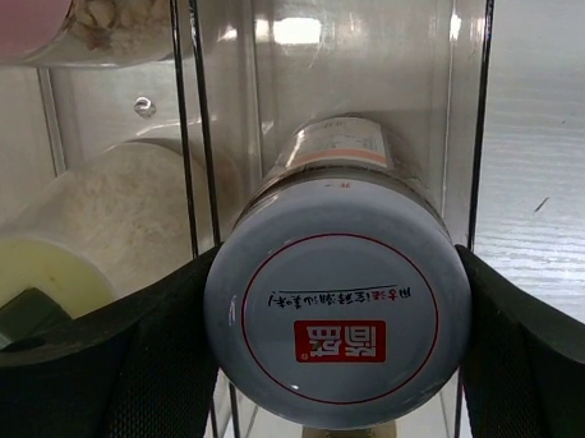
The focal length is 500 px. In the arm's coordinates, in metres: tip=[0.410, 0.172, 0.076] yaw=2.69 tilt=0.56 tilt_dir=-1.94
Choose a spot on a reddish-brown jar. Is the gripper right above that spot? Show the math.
Reddish-brown jar: pixel (336, 328)
Going straight down, the gripper lands at: (341, 254)
Offset right in the picture ≈ 0.003 m
Offset up in the picture ≈ 0.000 m
Picture right, in the arm's axes = (cos(yaw), sin(yaw)) = (cos(2.69), sin(2.69)) = (-0.900, 0.436)
Picture up, in the arm's axes = (-sin(yaw), cos(yaw)) = (-0.436, -0.900)
Move = offset right × picture right + offset up × picture up = 0.003 × (-0.900, 0.436) + 0.000 × (-0.436, -0.900) = (-0.003, 0.001) m
New position = tip + move = (0.410, 0.172) + (-0.003, 0.001) = (0.407, 0.173) m
Distance to move = √((-0.003)² + 0.001²) = 0.003 m
Lined up (within 0.02 m)? 0.003 < 0.02, so yes
